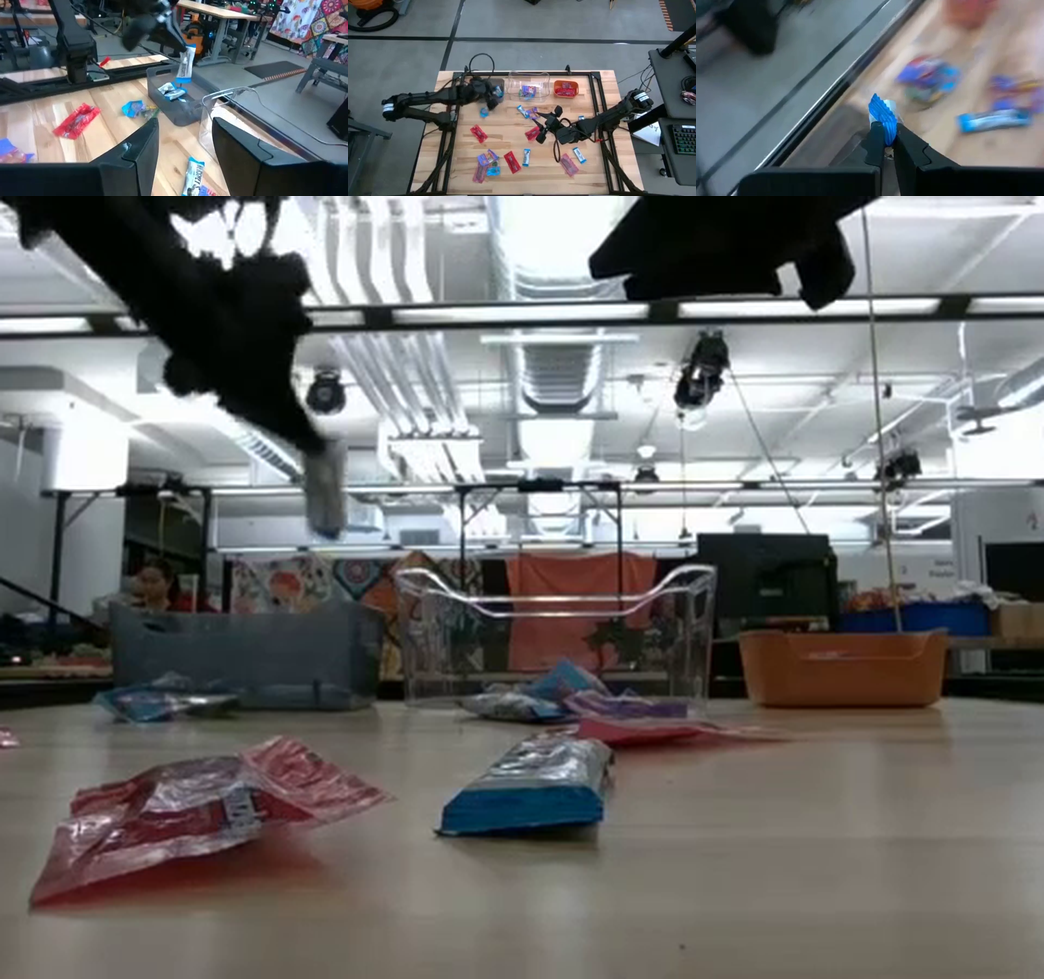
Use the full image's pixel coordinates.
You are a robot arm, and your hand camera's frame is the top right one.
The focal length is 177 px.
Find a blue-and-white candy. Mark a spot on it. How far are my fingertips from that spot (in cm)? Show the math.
Where the fingertips would meet: pixel (888, 130), depth ≈ 11.0 cm
Blue-and-white candy: pixel (885, 126), depth ≈ 9.8 cm
Forward = object depth − fingertip depth = 9.8 − 11.0 = -1.2 cm
Right of the fingertips ≈ -0.2 cm
Down from the fingertips ≈ -0.4 cm
Distance = √(forward² + right² + down²) = √((-1.2)² + (-0.2)² + (-0.4)²) = 1.3 cm
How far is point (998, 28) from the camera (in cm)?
37.7
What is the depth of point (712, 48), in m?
2.43
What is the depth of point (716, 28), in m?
2.34
